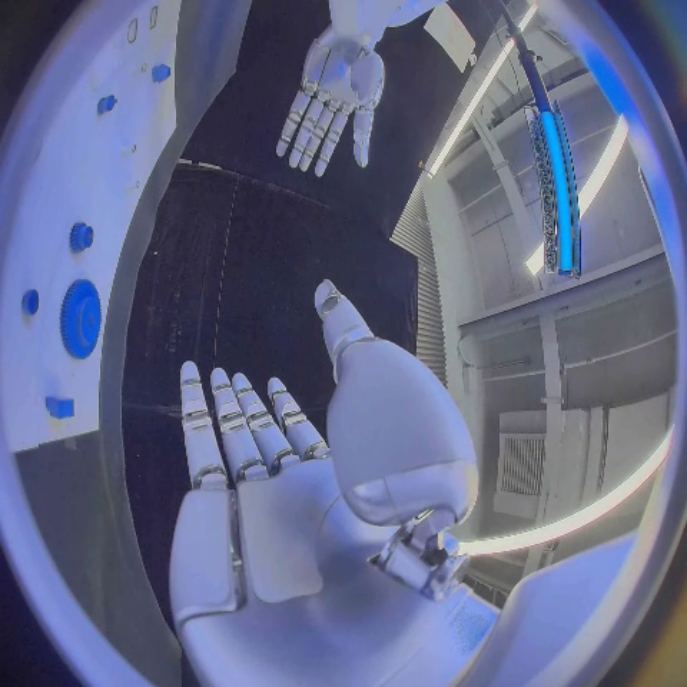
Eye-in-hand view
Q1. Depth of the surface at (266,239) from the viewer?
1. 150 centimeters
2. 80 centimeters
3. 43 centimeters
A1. 2

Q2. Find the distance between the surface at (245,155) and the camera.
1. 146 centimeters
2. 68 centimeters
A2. 2

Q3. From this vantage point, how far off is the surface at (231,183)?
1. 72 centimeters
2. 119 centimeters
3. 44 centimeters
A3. 1

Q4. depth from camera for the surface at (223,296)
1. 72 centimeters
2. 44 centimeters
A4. 1

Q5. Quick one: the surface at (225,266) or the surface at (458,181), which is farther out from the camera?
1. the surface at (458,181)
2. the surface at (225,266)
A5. 1

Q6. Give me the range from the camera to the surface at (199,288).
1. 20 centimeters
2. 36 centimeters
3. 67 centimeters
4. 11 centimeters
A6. 3

